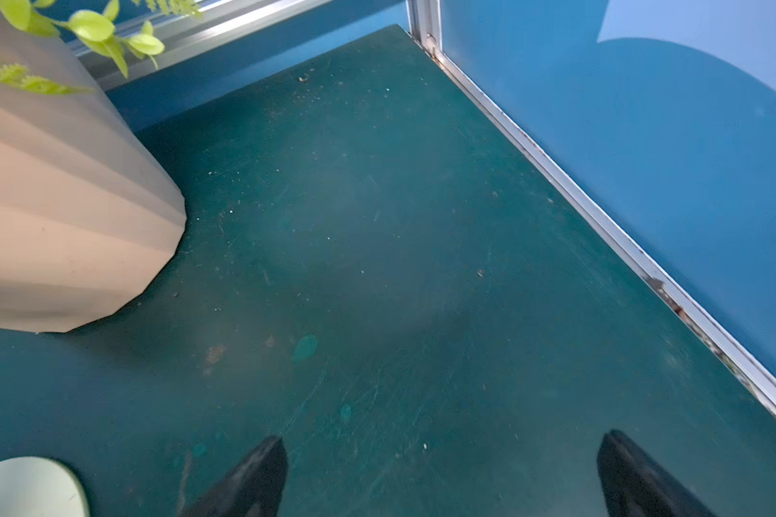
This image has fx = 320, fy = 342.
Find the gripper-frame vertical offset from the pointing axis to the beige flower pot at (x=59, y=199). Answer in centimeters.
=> up: 3.7
